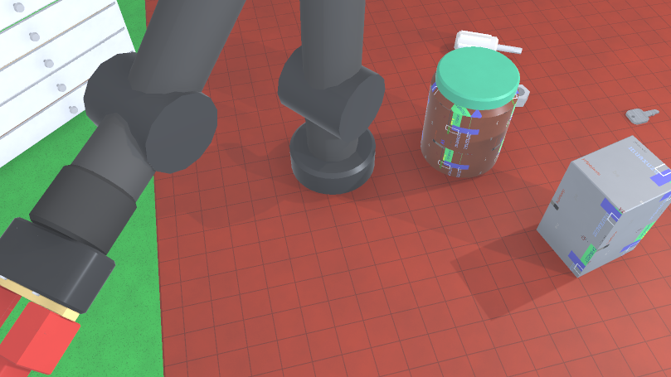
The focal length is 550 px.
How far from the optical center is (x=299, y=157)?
1.894ft

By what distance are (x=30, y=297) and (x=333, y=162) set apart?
0.301 m

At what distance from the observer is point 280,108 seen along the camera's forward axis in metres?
0.671

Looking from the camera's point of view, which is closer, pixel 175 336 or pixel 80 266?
pixel 80 266

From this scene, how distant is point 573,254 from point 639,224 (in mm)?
63

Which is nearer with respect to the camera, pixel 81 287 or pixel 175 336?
pixel 81 287

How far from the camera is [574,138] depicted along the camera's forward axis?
0.637 m

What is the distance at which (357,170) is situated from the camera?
0.568 m

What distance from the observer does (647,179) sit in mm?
461

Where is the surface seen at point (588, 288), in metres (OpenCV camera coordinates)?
(0.240, 0.095, 0.520)

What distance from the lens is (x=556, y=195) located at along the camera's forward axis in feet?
1.674

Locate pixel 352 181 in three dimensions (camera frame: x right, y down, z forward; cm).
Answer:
(1.7, -0.8, 57.5)

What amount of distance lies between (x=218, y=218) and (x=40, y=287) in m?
0.221

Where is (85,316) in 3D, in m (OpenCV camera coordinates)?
(-0.676, 0.348, 1.500)

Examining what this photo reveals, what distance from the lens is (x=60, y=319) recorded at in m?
0.364

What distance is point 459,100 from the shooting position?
0.519 metres

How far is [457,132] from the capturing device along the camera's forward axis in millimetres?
545

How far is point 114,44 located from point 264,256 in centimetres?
166.5

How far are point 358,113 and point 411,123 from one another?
0.515 feet

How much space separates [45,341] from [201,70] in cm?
21.2

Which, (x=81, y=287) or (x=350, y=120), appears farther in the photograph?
(x=350, y=120)
